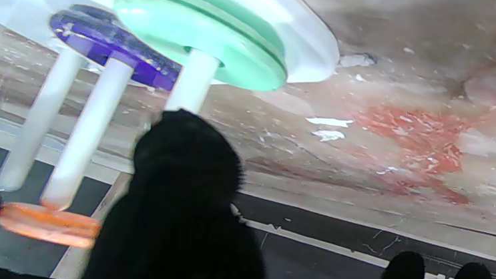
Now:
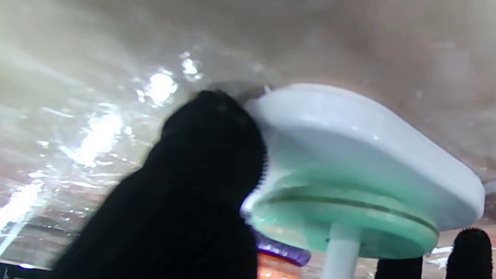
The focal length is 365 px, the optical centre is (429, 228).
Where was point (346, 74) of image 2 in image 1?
out of view
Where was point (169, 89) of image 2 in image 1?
out of view
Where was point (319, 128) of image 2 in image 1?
out of view
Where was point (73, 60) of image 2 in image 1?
out of view
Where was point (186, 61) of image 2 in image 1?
out of view
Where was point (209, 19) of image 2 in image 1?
out of view
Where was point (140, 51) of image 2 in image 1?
out of view
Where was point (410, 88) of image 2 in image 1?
out of view
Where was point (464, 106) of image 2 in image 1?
out of view
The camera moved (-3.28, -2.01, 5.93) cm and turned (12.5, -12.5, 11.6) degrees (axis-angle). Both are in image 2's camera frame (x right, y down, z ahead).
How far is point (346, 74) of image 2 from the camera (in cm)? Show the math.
Match in image 1: out of view, so can't triangulate
Depth ≈ 8.5 cm
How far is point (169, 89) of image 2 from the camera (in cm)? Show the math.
Match in image 1: out of view, so can't triangulate
Depth ≈ 9.6 cm
